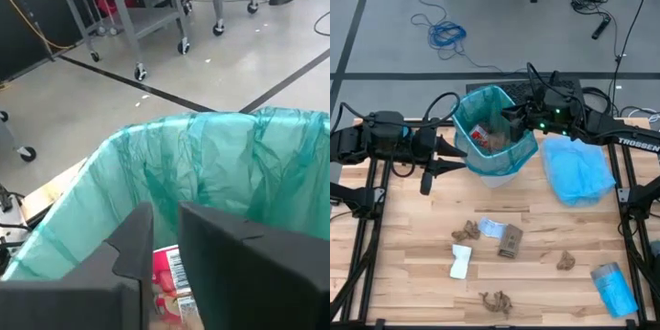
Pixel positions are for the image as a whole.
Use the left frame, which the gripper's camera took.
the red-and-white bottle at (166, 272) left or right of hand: Right
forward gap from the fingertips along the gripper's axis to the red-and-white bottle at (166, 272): 0.11 meters
